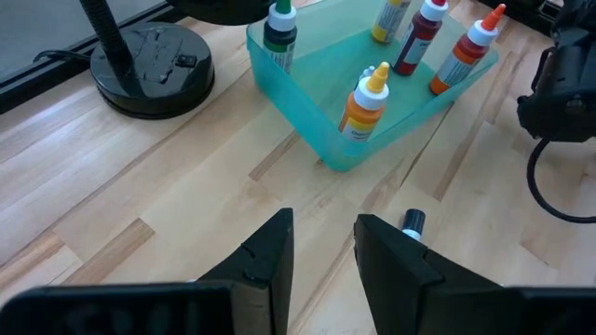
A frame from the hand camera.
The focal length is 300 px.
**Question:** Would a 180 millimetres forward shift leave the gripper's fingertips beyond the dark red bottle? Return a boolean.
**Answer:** False

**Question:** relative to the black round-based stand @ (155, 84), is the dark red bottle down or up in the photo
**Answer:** Up.

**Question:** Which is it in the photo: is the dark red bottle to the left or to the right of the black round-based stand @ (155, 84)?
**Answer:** Right.

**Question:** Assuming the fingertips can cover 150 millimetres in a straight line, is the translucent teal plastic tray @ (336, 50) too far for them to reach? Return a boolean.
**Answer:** True

